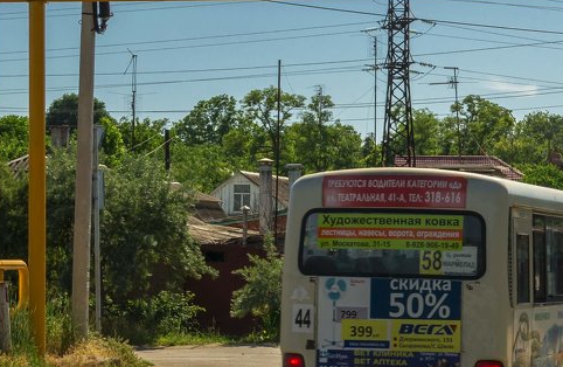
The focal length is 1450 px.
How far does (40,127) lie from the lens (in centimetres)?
2015

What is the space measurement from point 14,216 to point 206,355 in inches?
325

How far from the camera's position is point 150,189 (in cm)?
3699

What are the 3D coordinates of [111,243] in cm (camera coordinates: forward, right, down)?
(3631, -420, 150)

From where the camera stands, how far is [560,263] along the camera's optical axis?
48.4 ft

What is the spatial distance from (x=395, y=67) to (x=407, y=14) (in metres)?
1.98

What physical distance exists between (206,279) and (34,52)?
25216 millimetres

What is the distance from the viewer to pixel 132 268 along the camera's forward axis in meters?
36.5

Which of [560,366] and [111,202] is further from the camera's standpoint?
[111,202]

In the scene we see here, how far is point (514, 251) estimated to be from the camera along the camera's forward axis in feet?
43.0

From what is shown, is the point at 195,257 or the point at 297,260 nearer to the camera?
the point at 297,260

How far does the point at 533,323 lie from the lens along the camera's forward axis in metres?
13.5

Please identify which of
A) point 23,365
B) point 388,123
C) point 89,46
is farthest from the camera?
point 388,123

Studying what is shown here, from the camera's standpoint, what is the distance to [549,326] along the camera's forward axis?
14119mm

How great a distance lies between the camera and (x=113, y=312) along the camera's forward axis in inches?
1460

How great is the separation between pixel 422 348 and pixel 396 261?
839 mm

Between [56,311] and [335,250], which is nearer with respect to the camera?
[335,250]

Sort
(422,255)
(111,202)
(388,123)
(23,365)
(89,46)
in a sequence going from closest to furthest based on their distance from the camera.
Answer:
(422,255), (23,365), (89,46), (111,202), (388,123)

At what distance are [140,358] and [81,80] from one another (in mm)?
6112

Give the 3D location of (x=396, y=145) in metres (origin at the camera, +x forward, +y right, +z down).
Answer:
(58.80, 4.68, -1.54)

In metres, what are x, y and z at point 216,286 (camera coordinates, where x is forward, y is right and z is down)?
(44.11, -1.96, 3.14)

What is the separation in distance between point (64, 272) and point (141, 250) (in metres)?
2.17

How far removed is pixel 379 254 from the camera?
43.5 ft
